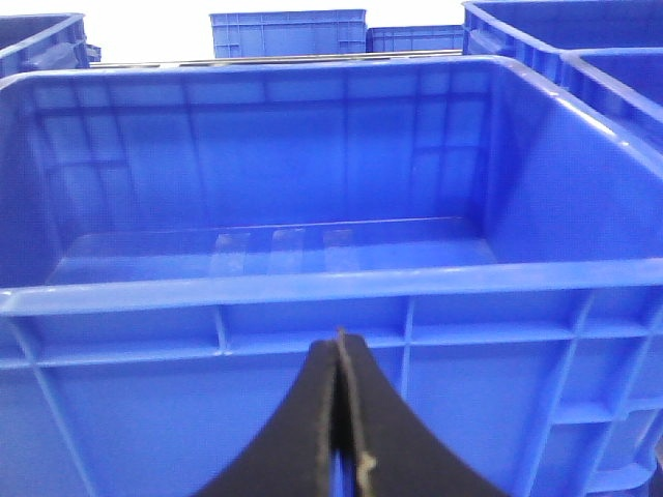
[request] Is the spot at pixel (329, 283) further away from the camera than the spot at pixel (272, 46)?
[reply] no
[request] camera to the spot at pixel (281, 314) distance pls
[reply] Looks like 17.5 centimetres.
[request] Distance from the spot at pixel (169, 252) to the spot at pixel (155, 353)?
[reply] Roughly 30.6 centimetres.
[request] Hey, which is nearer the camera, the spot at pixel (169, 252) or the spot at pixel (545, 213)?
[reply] The spot at pixel (545, 213) is closer to the camera.
